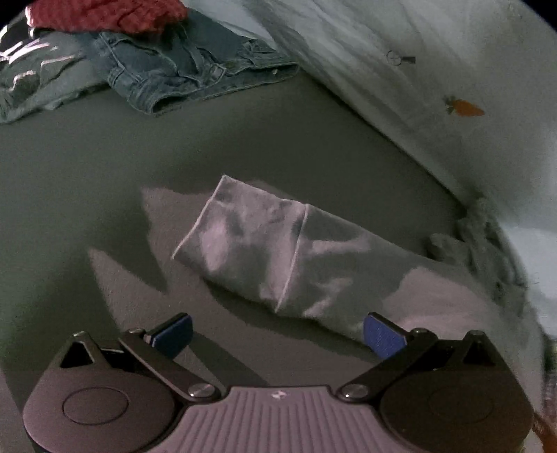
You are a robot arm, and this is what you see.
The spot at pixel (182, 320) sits 11.7cm from the camera.
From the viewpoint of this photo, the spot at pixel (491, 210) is 40.1cm away.
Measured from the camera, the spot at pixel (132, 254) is 15.3cm away.
